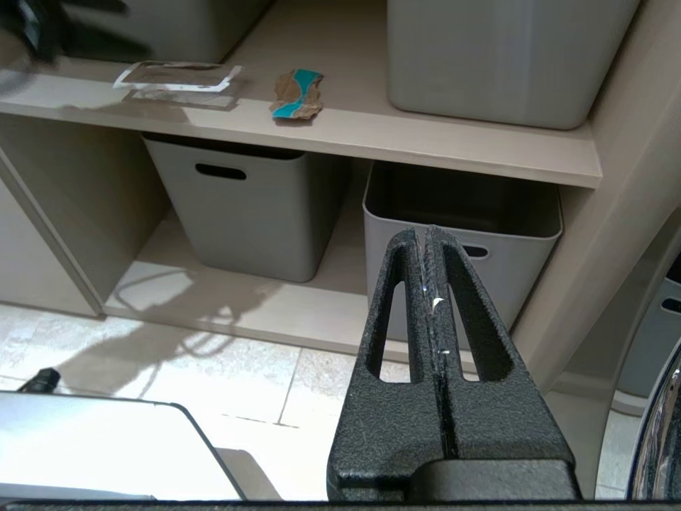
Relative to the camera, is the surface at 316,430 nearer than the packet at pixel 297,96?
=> No.
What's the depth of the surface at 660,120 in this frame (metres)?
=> I'd say 0.359 metres.
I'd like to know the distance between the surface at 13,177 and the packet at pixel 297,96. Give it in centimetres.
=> Just about 39.9 centimetres.
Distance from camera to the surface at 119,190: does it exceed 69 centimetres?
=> Yes.
